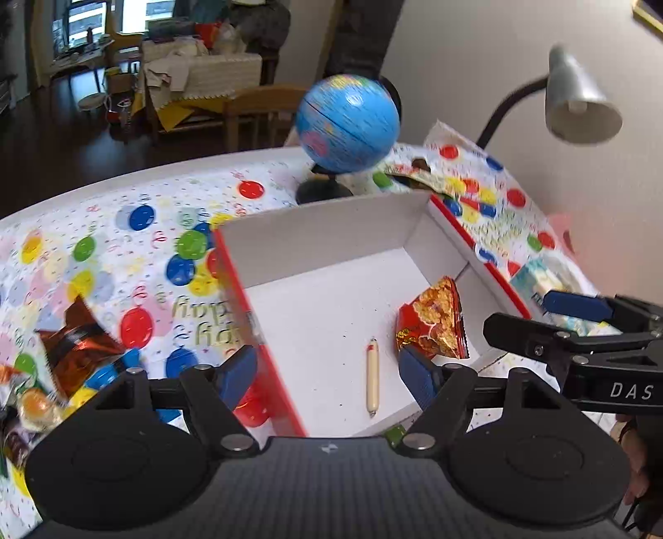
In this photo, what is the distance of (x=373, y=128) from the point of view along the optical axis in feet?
1.112

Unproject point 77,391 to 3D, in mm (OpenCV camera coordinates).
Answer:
(-263, 121, 228)

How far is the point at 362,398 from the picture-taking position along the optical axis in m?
0.310

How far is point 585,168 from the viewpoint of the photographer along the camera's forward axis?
0.523m

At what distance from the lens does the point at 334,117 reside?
1.087 ft

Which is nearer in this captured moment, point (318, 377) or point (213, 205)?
point (318, 377)

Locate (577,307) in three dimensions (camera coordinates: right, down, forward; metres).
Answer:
(0.187, 0.024, 0.177)

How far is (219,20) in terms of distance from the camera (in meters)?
1.838

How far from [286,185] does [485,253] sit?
14.47 inches

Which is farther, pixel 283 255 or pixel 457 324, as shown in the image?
pixel 283 255

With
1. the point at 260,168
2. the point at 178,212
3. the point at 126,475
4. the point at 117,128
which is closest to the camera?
the point at 126,475

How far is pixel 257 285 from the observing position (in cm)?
36.4

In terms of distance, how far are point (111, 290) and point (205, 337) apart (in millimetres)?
141

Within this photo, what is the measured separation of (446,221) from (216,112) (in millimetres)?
1846

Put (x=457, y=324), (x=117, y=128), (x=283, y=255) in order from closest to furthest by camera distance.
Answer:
(x=457, y=324), (x=283, y=255), (x=117, y=128)

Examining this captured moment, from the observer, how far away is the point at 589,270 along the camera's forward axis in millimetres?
581

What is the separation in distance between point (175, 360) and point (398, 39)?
1.183 m

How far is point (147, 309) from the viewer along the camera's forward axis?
1.018 ft

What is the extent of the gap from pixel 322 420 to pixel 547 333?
0.233m

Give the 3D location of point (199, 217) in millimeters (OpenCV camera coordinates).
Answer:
(-184, -85, 411)

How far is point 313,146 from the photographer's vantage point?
368mm

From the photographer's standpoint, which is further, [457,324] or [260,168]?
[260,168]

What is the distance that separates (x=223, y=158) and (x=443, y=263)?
0.410m
